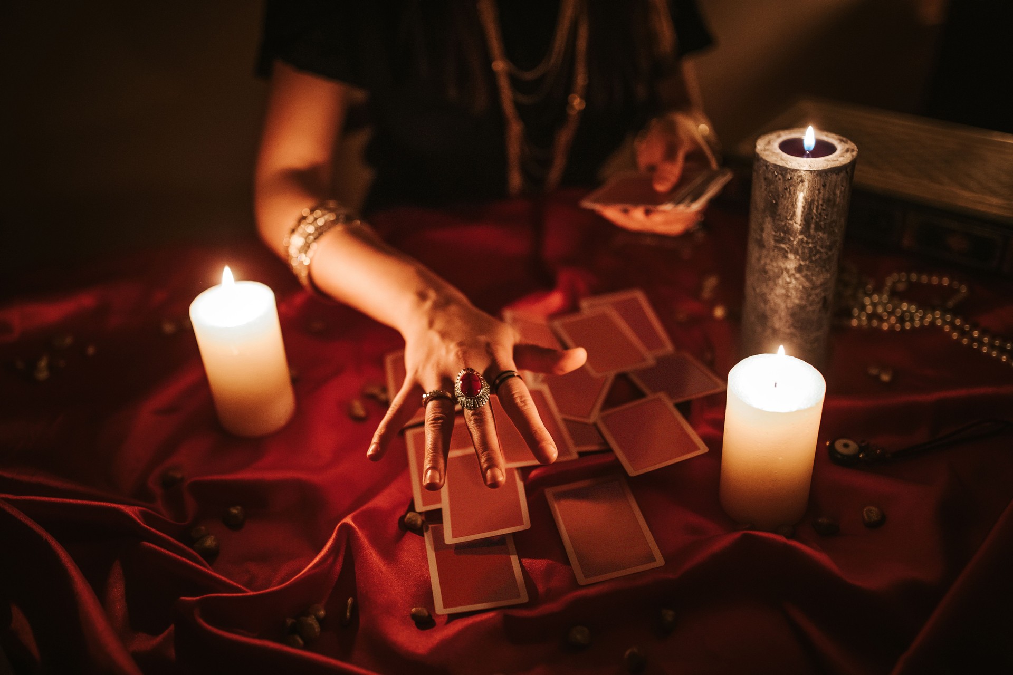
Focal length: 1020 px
The vector from the stacked bracelet at (312, 234) to the gray pillar candle at (794, 242) has a length of 18 inches.
In this image, the depth of the white pillar candle at (771, 438) is roughly 29 inches.
The stacked bracelet at (312, 234) has a depth from the camera of 39 inches.
